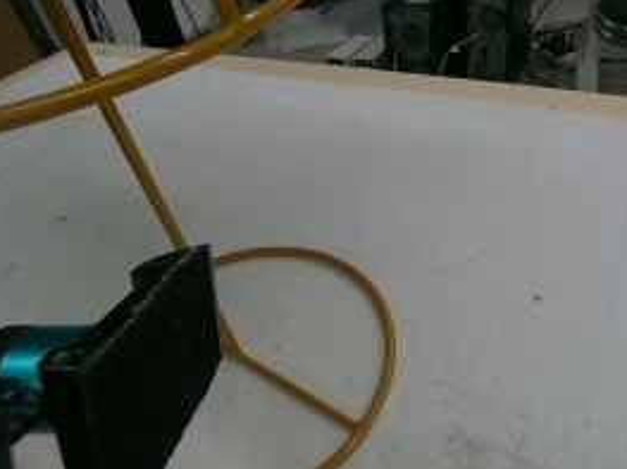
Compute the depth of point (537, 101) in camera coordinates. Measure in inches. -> 16.7 in
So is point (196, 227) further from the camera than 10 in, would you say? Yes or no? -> Yes
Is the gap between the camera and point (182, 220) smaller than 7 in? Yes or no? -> No
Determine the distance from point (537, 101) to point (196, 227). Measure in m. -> 0.297 m
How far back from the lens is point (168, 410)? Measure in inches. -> 3.1 in
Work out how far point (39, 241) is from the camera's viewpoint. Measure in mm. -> 385 mm
